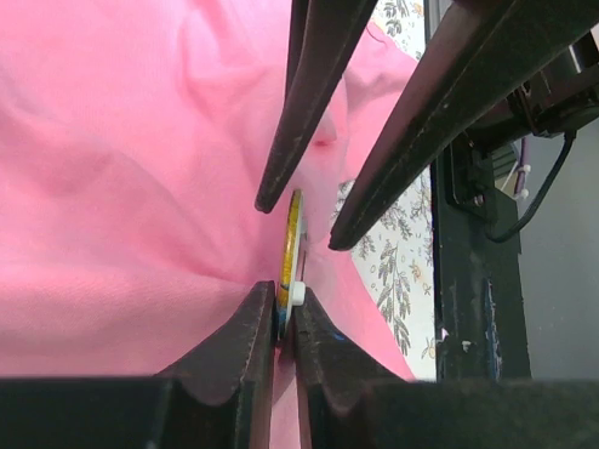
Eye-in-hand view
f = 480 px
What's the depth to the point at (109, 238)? It's about 23.9 centimeters away.
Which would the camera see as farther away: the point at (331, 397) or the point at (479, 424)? The point at (331, 397), it's more distant.
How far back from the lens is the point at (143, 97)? 28.2 centimeters, roughly.
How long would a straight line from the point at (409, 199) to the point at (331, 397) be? ~35.9 centimeters
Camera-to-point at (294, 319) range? 11.8 centimeters or so.
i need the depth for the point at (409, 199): That's 40.8 centimeters.
